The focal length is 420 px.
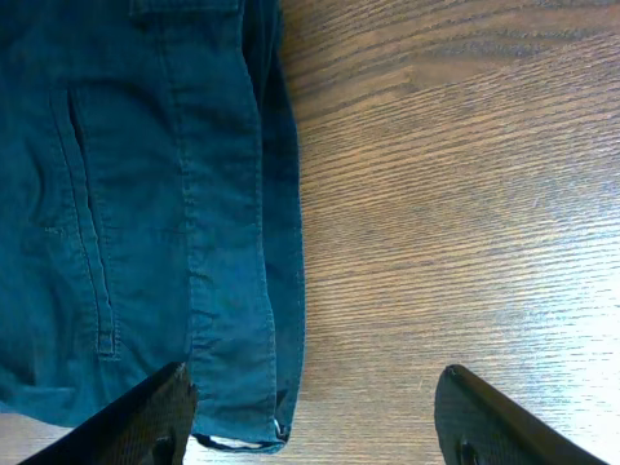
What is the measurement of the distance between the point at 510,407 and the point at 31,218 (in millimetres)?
254

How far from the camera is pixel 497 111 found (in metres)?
0.164

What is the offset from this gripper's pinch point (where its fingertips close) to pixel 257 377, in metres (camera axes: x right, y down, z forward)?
(-0.026, 0.036, 0.110)

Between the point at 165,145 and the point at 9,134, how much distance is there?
102 millimetres

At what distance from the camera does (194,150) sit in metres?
0.190

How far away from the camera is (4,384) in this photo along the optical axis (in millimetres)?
272

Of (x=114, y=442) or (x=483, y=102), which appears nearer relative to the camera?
(x=114, y=442)

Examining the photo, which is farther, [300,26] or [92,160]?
[92,160]

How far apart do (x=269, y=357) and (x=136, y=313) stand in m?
0.077

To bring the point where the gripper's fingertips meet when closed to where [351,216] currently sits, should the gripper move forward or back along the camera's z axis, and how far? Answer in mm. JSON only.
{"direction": "forward", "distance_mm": 98}

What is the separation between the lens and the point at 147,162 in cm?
20.1

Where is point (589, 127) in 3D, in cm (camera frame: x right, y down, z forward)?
(10.6, -4.0, 15.6)

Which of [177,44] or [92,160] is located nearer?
[177,44]

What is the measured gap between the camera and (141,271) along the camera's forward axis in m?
0.215

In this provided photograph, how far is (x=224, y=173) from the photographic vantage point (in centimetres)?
18.7

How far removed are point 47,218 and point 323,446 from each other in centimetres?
19.7

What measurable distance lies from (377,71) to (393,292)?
3.87 inches

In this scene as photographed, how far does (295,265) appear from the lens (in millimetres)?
198

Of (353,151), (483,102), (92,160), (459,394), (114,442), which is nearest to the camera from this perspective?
(114,442)

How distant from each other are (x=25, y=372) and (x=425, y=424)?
244mm

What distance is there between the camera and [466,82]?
6.50 inches

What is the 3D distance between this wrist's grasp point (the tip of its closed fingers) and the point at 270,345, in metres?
0.108

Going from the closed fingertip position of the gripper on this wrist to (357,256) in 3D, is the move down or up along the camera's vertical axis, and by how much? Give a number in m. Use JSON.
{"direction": "up", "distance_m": 0.023}

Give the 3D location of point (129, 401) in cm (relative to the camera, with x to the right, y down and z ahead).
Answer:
(-3.1, 2.9, 7.2)

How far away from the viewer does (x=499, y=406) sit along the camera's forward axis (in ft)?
0.232

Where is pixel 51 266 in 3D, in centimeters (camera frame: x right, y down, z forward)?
(-14.6, 1.9, 23.7)

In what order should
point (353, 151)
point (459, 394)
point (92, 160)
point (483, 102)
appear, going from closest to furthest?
point (459, 394) < point (483, 102) < point (353, 151) < point (92, 160)
